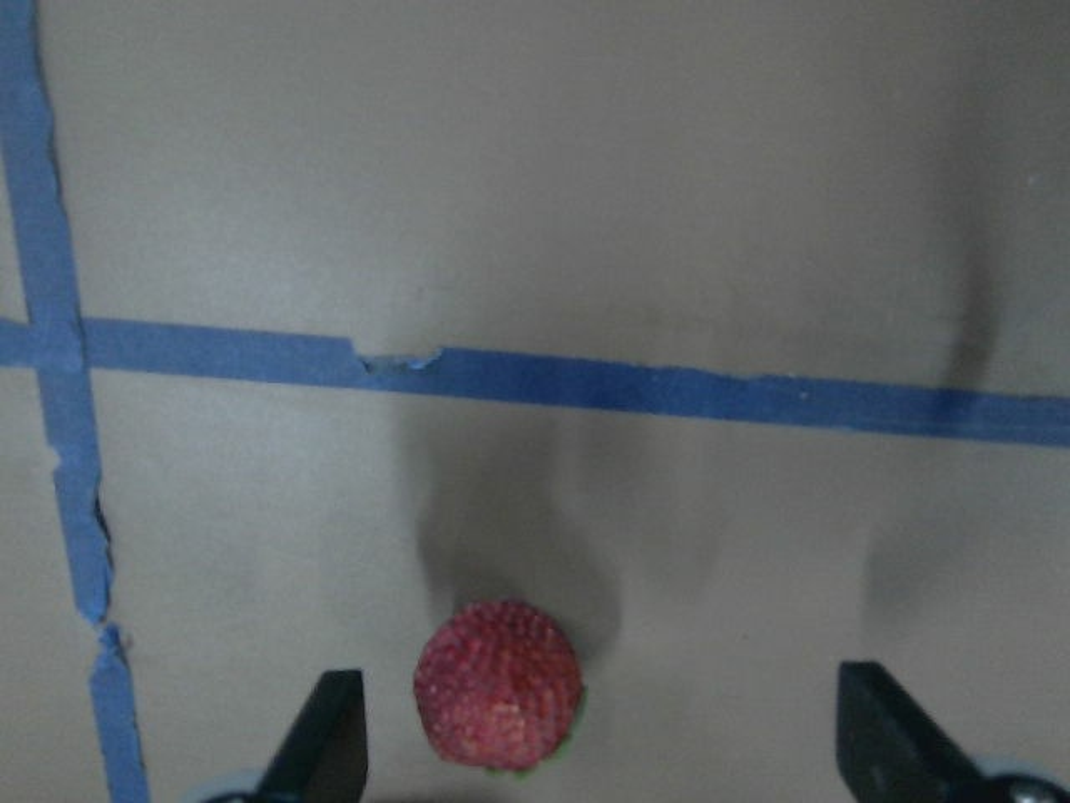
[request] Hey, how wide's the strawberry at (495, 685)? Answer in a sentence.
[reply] A grasp on the strawberry at (495, 685) requires a jaw opening of about 3.1 centimeters.
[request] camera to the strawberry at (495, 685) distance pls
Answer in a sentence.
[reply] By my estimate, the strawberry at (495, 685) is 13.4 centimeters from the camera.
